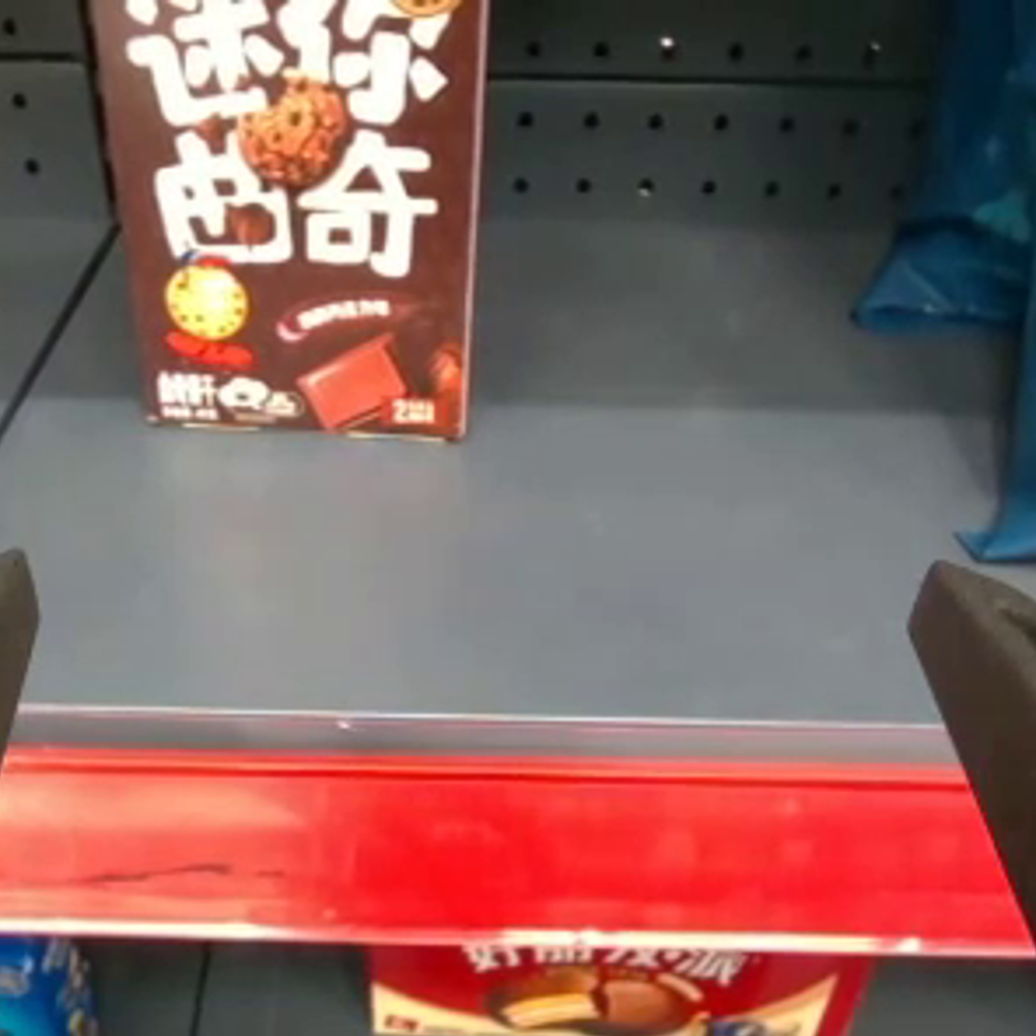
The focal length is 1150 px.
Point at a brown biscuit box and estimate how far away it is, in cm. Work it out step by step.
Position in the image: (292, 106)
Edges: (124, 218), (474, 218)
Span in pixels = 474 - 124 = 350 px
True span: about 9.1 cm
Distance from the camera = focal length * true span / span in pixels = 1150 * 9.1 / 350 = 29.9 cm
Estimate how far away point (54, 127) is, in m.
0.445
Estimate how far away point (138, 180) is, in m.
0.291
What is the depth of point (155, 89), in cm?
27.7
